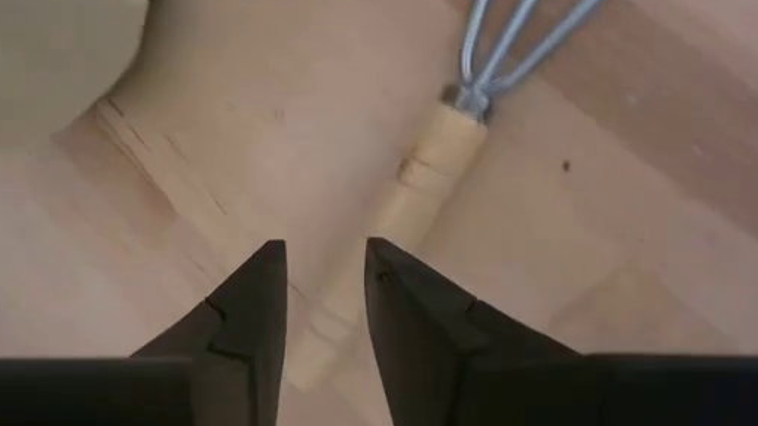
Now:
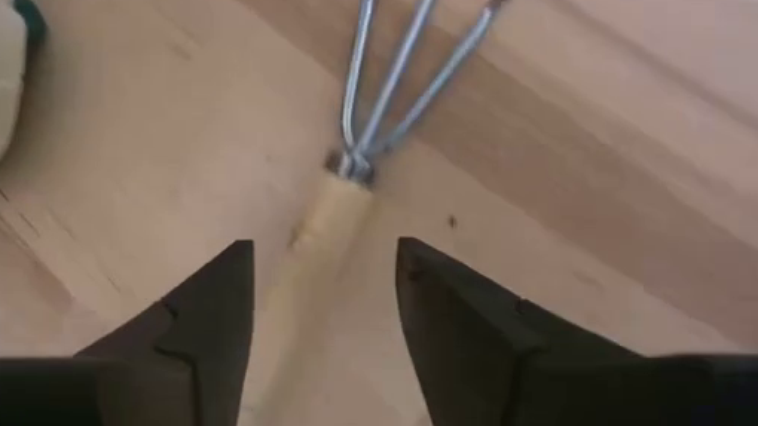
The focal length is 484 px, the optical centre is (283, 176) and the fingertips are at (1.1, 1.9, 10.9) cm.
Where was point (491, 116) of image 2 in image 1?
[625, 58]
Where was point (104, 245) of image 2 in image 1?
[211, 165]
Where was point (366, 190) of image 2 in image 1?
[482, 125]
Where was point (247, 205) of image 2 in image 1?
[357, 133]
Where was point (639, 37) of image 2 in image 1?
out of view
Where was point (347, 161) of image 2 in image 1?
[464, 95]
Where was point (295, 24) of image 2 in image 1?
out of view
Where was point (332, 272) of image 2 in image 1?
[438, 202]
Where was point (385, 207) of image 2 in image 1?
[500, 143]
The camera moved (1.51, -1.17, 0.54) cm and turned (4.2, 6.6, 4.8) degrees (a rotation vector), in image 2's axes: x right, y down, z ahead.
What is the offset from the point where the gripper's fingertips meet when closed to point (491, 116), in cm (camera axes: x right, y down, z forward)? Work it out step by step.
Match in image 1: (625, 58)
Lens distortion: small
With the camera's turn undone = (625, 58) rotated by (-4.2, -6.6, -4.8) degrees = (534, 78)
Disparity in x = 534 - 491 = 43 px
Pixels from centre = 534 - 283 = 251 px
Depth = (focal length * move right - pixels from centre * move ahead) / disparity = (484 * 1.51 - 251 * 0.54) / 43 = (730.84 - 135.54) / 43 = 595.3 / 43 = 13.8 cm
Right of the camera = (x - centre x) * depth / focal length = (491 - 283) * 13.8 / 484 = 5.9 cm
Down from the camera = (y - centre y) * depth / focal length = (116 - 176) * 13.8 / 484 = -1.7 cm
From the fingertips = (right, down, depth) - fingertips = (5.9, -1.7, 13.8) - (1.1, 1.9, 10.9) = (4.8, -3.6, 2.9) cm
Would the fingertips close on that exact spot? no
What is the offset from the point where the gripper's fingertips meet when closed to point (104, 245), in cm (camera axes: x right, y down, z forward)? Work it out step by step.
Match in image 1: (211, 165)
Lens distortion: small
With the camera's turn undone = (211, 165) rotated by (-4.2, -6.6, -4.8) degrees = (153, 209)
Disparity in x = 153 - 104 = 49 px
Pixels from centre = 153 - 283 = -130 px
Depth = (focal length * move right - pixels from centre * move ahead) / disparity = (484 * 1.51 - (-130) * 0.54) / 49 = (730.84 - (-70.2)) / 49 = 801.04 / 49 = 16.3 cm
Right of the camera = (x - centre x) * depth / focal length = (104 - 283) * 16.3 / 484 = -6.0 cm
Down from the camera = (y - centre y) * depth / focal length = (245 - 176) * 16.3 / 484 = 2.3 cm
From the fingertips = (right, down, depth) - fingertips = (-6.0, 2.3, 16.3) - (1.1, 1.9, 10.9) = (-7.1, 0.4, 5.4) cm
Would the fingertips close on that exact spot? no
